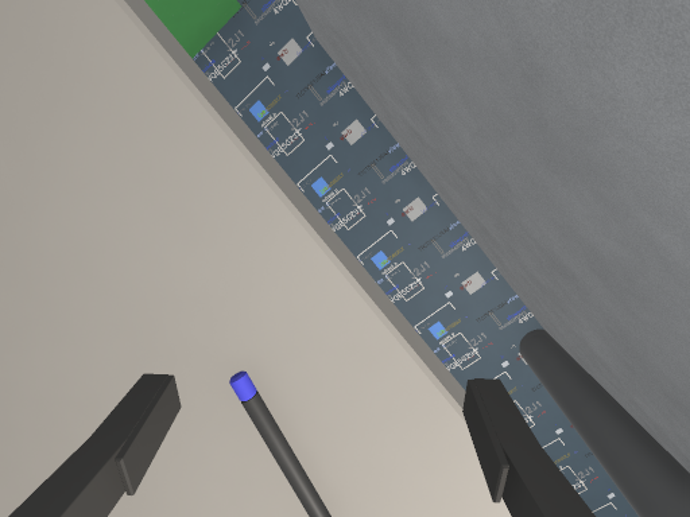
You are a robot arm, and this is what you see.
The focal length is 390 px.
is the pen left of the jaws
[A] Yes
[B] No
[A] Yes

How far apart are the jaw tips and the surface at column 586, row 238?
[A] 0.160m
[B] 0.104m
[A] 0.160m

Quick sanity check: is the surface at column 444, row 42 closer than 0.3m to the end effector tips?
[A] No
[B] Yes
[B] Yes

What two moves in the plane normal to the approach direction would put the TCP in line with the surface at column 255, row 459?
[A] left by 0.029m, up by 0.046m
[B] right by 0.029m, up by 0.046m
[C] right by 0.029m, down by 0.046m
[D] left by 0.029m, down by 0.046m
[D] left by 0.029m, down by 0.046m

